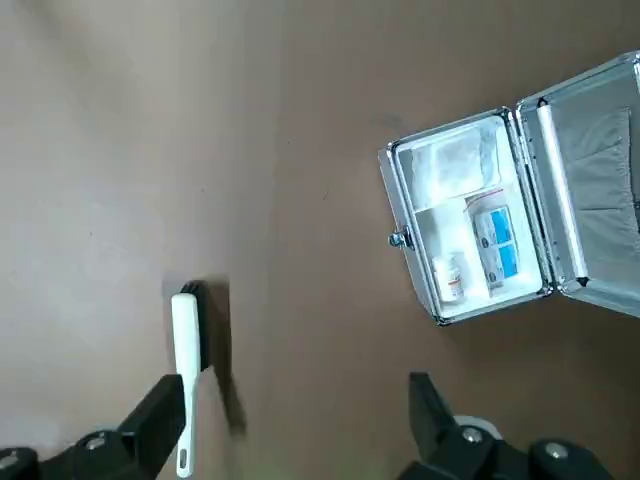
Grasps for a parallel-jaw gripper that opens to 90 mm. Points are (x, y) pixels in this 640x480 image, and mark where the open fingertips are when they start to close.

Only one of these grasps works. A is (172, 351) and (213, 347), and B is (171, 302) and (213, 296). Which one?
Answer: A

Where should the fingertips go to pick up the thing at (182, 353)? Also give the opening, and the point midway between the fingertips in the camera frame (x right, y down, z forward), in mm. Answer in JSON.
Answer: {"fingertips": [[170, 320], [212, 351]], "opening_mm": 82, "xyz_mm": [-204, 148, 607]}

